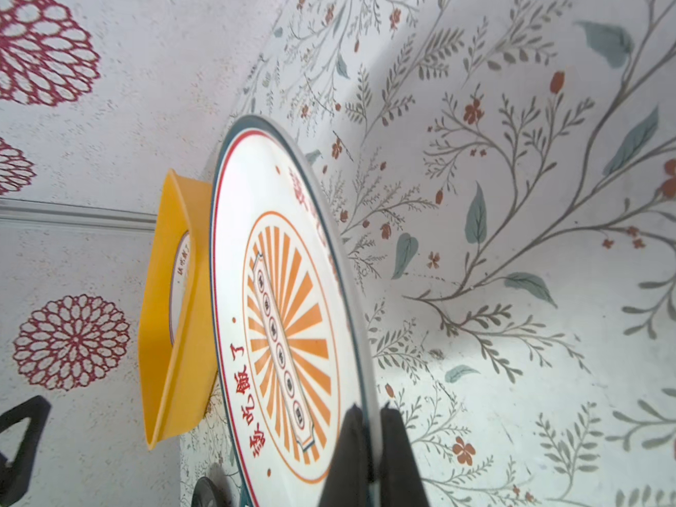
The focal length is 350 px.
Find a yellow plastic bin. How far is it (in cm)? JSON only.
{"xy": [178, 351], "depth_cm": 42.4}
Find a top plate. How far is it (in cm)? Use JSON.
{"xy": [294, 359], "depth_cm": 14.2}
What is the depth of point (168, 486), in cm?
66.0
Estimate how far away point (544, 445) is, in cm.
16.1
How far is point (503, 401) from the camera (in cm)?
17.7
